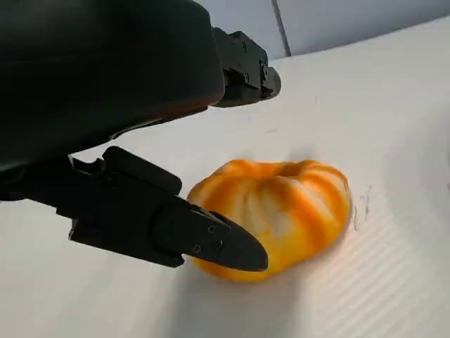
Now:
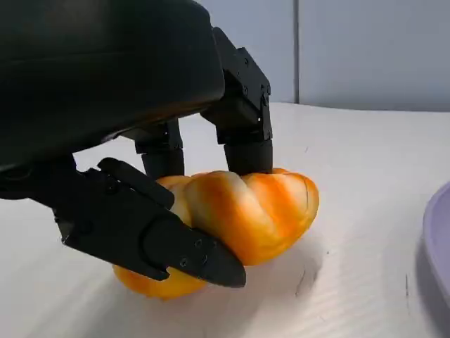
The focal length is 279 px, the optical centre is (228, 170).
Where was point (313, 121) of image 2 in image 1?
[311, 68]
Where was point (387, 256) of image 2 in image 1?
[425, 173]
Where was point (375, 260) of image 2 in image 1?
[415, 180]
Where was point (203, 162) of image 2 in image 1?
[223, 141]
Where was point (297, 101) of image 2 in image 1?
[289, 53]
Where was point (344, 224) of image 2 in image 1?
[376, 157]
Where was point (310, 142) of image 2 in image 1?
[316, 90]
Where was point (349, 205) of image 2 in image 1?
[374, 138]
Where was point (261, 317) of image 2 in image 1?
[333, 256]
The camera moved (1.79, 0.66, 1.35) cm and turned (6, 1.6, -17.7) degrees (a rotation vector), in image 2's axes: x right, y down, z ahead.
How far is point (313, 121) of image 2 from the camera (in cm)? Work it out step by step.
Match in image 1: (311, 68)
Lens distortion: small
With the camera's turn undone = (311, 68) rotated by (-6, -1.6, 17.7) degrees = (322, 128)
Shift in x = 322 - 313 = 9 px, too small to triangulate
Estimated depth ~ 36.4 cm
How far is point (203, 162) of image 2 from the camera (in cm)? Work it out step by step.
Match in image 1: (223, 141)
Lens distortion: small
With the camera's turn undone = (223, 141) rotated by (-6, -1.6, 17.7) degrees = (220, 169)
Shift in x = 220 - 203 = 17 px
Pixels from centre = 220 - 228 = -8 px
Depth = (focal length * move right - pixels from centre * move ahead) / shift = (279 * 1.79 - (-8) * 1.35) / 17 = (499.41 - (-10.8)) / 17 = 510.21 / 17 = 30.0 cm
